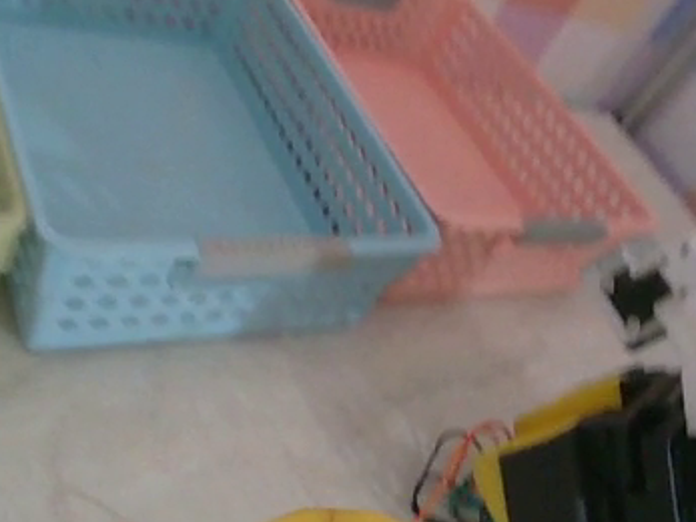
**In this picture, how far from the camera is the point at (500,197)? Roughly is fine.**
64 centimetres

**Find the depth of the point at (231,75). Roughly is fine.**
58 centimetres

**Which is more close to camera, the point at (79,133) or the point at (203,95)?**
The point at (79,133)

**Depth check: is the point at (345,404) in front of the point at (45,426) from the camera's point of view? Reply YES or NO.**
NO

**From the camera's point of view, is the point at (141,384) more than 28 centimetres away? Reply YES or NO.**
YES

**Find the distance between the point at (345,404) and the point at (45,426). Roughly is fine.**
16 centimetres

